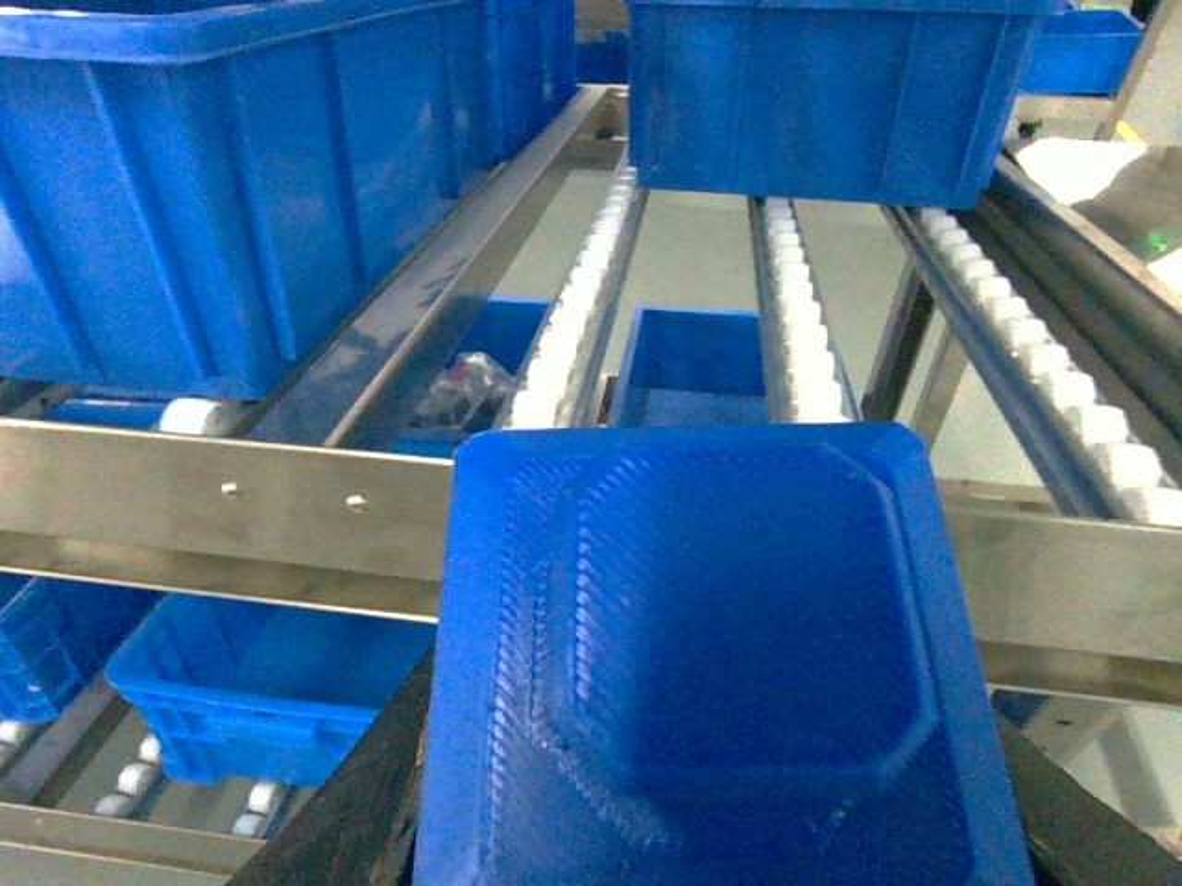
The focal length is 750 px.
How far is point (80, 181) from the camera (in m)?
0.31
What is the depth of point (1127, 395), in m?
0.46
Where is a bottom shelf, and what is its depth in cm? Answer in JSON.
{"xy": [224, 508], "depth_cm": 32.1}
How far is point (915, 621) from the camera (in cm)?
6.3
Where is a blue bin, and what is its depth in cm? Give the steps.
Position in the image: (832, 95)
Opposite edges: (630, 104), (1013, 104)
Apparent span = 1013 - 630 = 383 px
Actual span ~ 31.5 cm
Depth = focal length * actual span / apparent span = 750 * 31.5 / 383 = 61.7 cm
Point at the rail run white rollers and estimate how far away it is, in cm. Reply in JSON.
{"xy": [575, 314], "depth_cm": 48.3}
